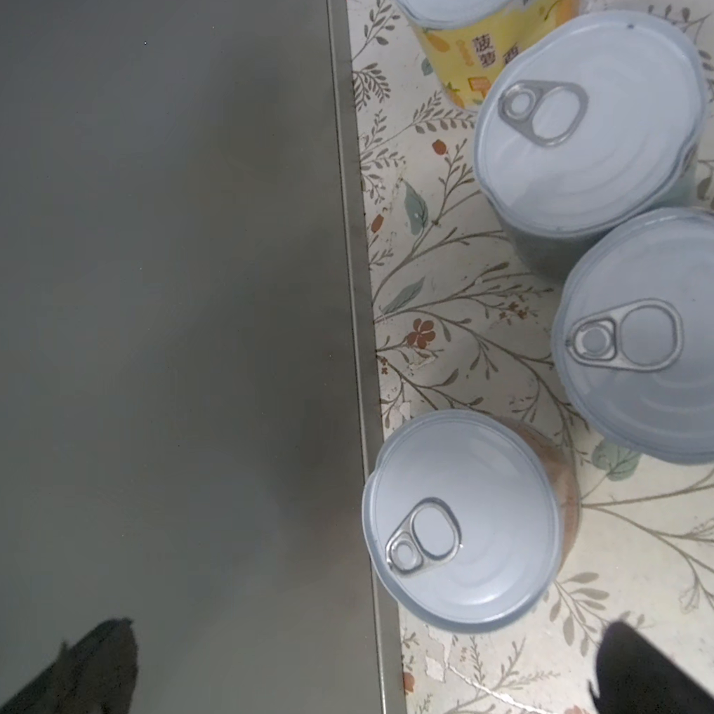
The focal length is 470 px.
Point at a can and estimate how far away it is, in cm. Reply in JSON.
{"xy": [593, 113], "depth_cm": 16.4}
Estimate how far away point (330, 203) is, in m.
0.254
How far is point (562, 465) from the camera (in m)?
0.196
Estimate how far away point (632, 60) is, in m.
0.159
